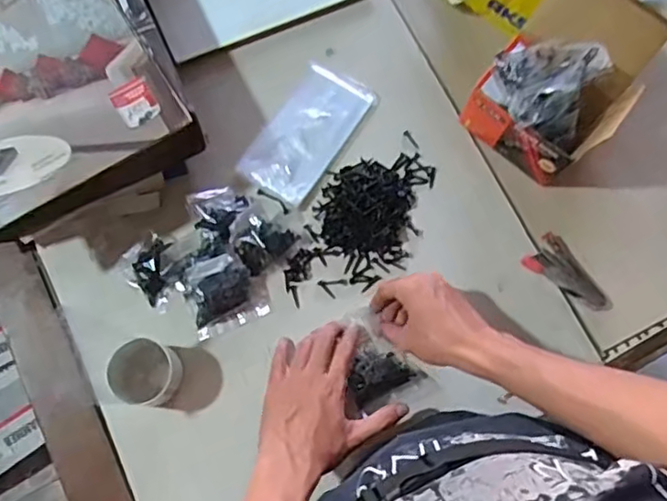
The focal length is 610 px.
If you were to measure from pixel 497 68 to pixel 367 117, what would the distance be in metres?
0.149

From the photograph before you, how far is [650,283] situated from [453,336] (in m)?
0.277

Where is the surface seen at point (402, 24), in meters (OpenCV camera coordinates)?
(0.081, -0.265, 0.712)

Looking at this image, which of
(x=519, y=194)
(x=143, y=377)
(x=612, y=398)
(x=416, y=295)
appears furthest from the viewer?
(x=519, y=194)

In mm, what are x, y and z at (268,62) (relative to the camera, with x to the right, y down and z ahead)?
(-74, -214, 695)

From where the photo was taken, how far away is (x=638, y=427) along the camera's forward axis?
38.0 cm

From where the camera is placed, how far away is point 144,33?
583 mm

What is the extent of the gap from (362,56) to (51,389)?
0.487 m

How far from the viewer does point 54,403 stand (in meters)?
0.596

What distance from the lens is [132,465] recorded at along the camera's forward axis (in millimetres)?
587

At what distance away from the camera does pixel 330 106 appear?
0.662 m

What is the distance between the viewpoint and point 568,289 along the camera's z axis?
2.089ft

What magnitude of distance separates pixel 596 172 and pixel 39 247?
600 millimetres

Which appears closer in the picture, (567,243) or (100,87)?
(100,87)

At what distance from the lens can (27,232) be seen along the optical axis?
0.613 meters

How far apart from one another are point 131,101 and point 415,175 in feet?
0.980

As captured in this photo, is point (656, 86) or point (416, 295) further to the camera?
point (656, 86)

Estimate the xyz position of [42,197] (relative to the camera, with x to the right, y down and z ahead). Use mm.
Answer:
(-255, -46, 533)

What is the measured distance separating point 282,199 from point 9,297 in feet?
0.969

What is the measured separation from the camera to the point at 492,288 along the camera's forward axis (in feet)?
2.099

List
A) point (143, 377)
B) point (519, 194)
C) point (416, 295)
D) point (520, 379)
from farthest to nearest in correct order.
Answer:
point (519, 194) > point (143, 377) > point (416, 295) > point (520, 379)

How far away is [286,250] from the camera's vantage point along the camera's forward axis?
0.631 metres

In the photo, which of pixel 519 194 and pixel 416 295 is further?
pixel 519 194
